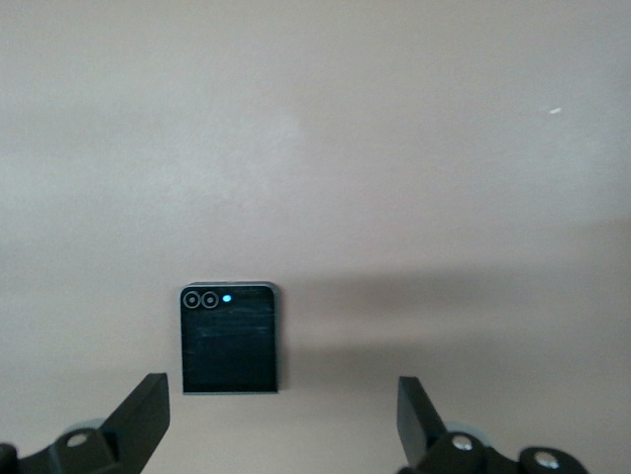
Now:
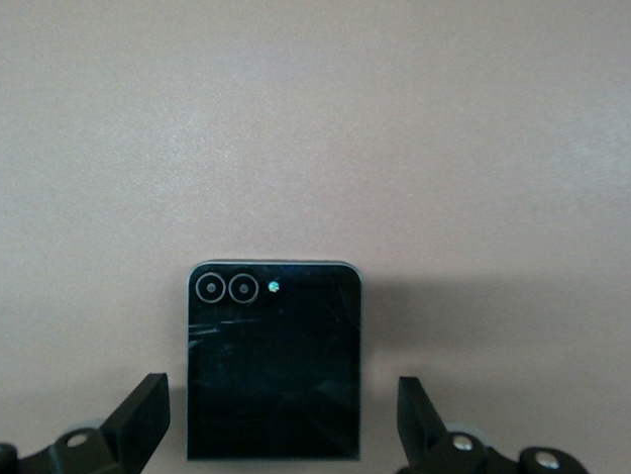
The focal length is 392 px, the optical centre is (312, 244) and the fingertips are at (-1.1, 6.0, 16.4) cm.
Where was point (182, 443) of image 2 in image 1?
[178, 386]
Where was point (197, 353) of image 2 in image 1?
[185, 336]
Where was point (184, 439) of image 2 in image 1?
[180, 384]
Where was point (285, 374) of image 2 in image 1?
[239, 346]
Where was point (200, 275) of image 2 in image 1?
[185, 293]
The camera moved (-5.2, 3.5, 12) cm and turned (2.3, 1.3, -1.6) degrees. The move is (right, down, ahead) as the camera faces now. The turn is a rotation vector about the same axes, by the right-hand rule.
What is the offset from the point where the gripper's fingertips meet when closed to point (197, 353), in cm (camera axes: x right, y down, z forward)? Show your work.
Match in image 1: (185, 336)
Lens distortion: small, but the parallax is too slight for a reliable depth
Estimated depth ≈ 16.3 cm
Right of the camera = (x - centre x) × depth / focal length = (197 - 312) × 16.3 / 392 = -4.8 cm
Down from the camera = (y - centre y) × depth / focal length = (353 - 244) × 16.3 / 392 = 4.5 cm
Offset = (right, down, depth) - fingertips = (-4.8, 4.5, 16.3) - (-1.1, 6.0, 16.4) = (-3.7, -1.5, -0.1) cm
Between the fingers? maybe
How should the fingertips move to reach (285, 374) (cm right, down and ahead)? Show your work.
Match in image 1: (239, 346)
Lens distortion: small
With the camera's turn undone = (239, 346) rotated by (-2.3, -1.3, 1.6) degrees = (226, 361)
Disparity in x = 226 - 285 = -59 px
Pixels from centre = 226 - 312 = -86 px
Depth = (focal length × move right - pixels from centre × move ahead) / disparity = (392 × (-5.2) - (-86) × 12) / (-59) = (-2038.4 - (-1032)) / (-59) = -1006.4 / (-59) = 17.1 cm
Right of the camera = (x - centre x) × depth / focal length = (285 - 312) × 17.1 / 392 = -1.2 cm
Down from the camera = (y - centre y) × depth / focal length = (374 - 244) × 17.1 / 392 = 5.7 cm
Offset = (right, down, depth) - fingertips = (-1.2, 5.7, 17.1) - (-1.1, 6.0, 16.4) = (-0.1, -0.3, 0.7) cm
Between the fingers? maybe
